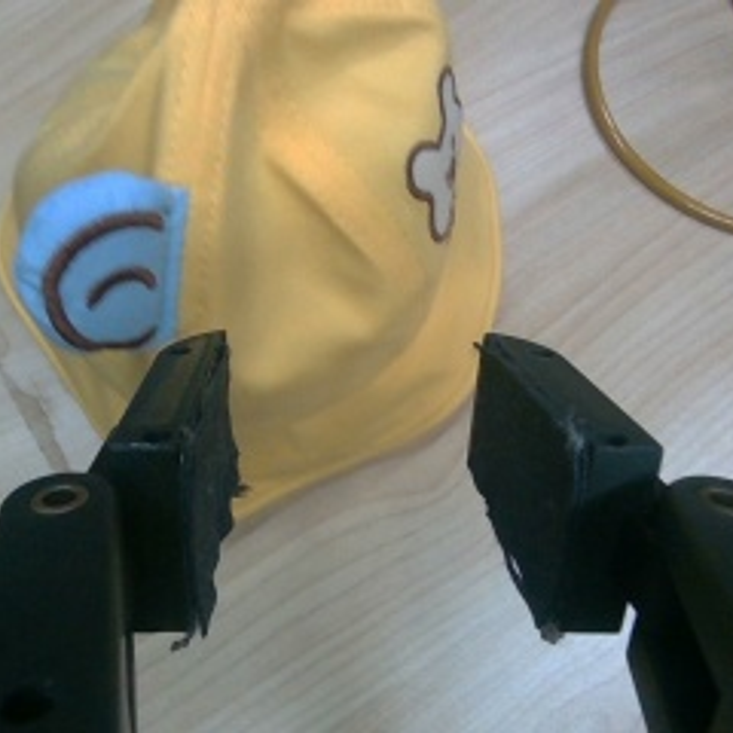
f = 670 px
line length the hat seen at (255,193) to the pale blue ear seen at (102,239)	2 inches.
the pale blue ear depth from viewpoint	5 inches.
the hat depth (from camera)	7 inches.
